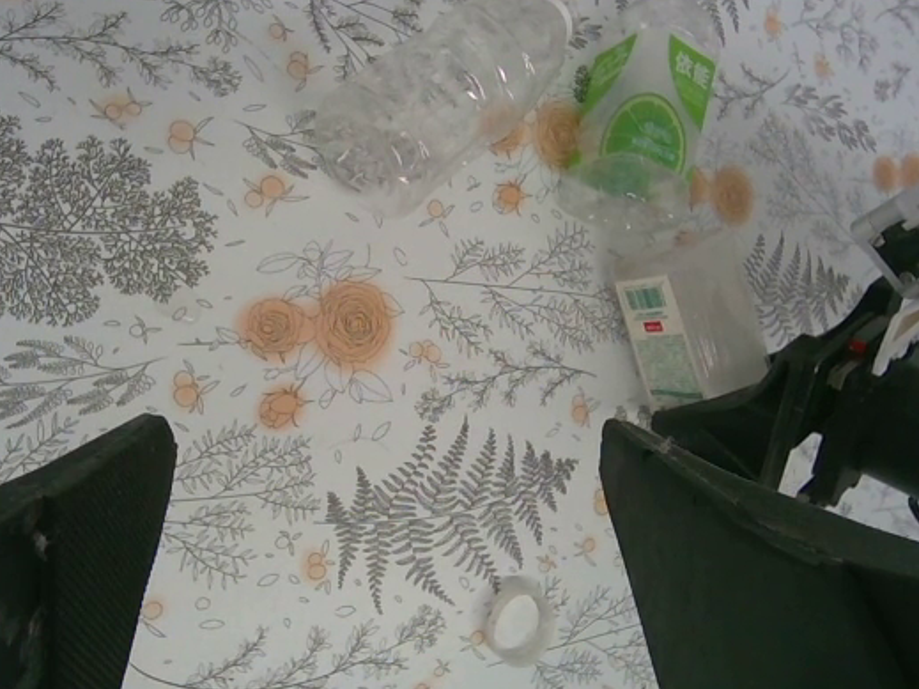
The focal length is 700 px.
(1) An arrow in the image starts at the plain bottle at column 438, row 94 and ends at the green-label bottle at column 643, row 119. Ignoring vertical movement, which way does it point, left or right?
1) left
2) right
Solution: 2
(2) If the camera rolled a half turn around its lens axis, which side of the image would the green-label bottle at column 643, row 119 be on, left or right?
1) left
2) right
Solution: 1
